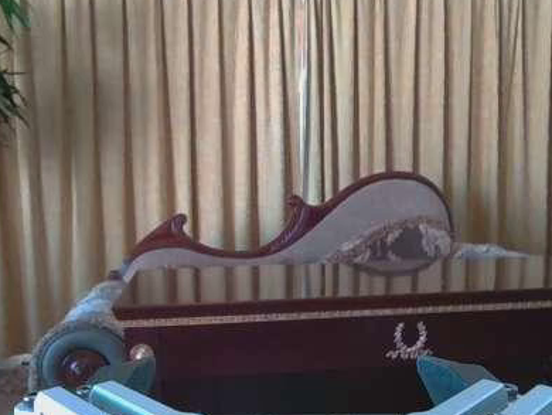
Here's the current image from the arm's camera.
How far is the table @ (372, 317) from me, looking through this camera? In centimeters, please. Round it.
112

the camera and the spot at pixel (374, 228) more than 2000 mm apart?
yes

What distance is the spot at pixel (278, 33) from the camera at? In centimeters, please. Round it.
320

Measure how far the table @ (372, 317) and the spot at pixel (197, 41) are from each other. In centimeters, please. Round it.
242

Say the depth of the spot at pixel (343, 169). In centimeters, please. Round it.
336

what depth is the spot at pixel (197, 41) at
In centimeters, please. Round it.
316

